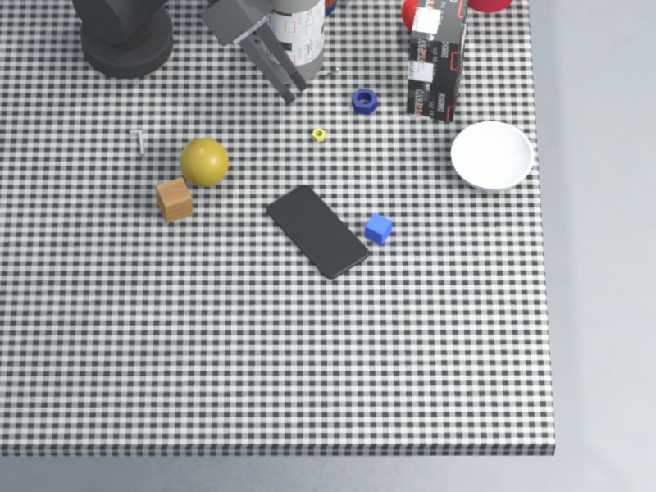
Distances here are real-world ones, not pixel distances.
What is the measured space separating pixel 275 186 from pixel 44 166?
0.318m

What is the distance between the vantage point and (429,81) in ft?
12.722

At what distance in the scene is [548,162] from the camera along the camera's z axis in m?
4.747

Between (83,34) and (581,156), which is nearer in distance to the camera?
(83,34)

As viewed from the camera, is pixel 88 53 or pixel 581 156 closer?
pixel 88 53

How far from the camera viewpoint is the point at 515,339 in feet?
12.283

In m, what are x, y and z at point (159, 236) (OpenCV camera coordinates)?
(-0.227, -0.013, 3.831)

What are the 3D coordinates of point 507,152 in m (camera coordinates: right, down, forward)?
(0.247, -0.128, 3.907)

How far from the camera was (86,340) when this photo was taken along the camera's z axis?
12.257ft

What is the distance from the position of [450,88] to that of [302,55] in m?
0.214

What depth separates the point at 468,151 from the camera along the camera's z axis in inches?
153.69

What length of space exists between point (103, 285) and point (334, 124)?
40.9 cm

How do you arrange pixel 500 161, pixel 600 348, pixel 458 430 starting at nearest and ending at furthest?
pixel 458 430 < pixel 500 161 < pixel 600 348

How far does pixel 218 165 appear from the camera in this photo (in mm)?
3834

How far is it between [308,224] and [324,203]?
0.040 meters

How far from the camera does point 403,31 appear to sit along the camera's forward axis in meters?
4.034

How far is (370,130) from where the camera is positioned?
3935mm
